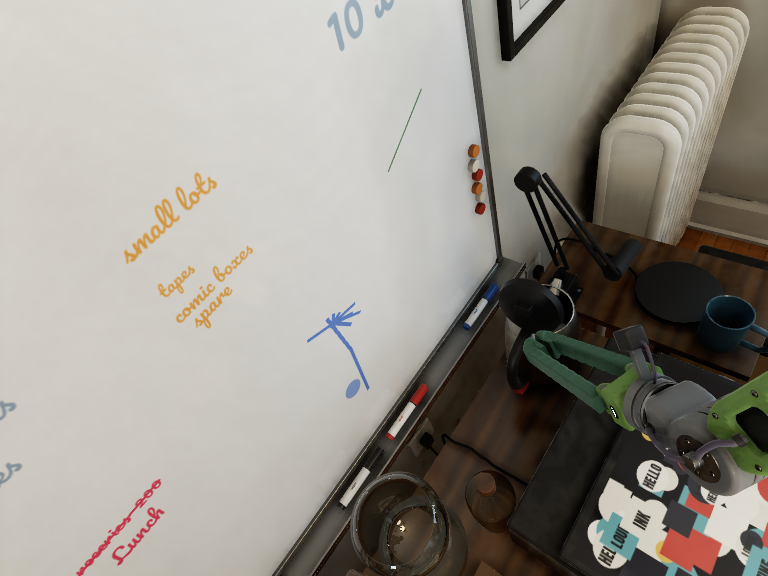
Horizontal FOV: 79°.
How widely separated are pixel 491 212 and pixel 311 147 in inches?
21.92

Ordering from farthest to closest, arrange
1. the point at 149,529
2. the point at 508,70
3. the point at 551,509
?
1. the point at 508,70
2. the point at 551,509
3. the point at 149,529

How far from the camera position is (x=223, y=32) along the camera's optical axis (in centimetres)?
43.9

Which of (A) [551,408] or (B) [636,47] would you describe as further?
(B) [636,47]

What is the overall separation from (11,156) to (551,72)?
3.361 feet

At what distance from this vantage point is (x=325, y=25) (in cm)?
52.4

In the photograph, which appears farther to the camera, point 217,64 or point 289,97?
point 289,97

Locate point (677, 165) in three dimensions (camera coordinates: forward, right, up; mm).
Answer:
(1202, 758, 317)

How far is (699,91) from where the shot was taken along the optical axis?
1.174m

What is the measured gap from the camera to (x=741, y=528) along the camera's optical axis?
64.6 cm

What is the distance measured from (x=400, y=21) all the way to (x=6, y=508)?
696 mm

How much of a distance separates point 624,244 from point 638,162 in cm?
28.8

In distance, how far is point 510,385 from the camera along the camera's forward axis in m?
0.911

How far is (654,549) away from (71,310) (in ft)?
2.589

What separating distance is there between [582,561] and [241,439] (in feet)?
1.712

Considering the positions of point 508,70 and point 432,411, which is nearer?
point 508,70

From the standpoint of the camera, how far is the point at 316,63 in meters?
0.532

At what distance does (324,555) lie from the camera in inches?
33.57

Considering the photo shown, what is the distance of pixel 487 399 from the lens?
1022 mm

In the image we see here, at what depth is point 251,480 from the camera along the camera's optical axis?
2.330ft

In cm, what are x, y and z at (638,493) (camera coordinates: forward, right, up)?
(70.5, 38.5, -31.1)

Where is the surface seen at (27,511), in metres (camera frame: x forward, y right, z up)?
(0.457, -0.350, -0.220)

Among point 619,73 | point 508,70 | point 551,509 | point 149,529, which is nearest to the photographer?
point 149,529
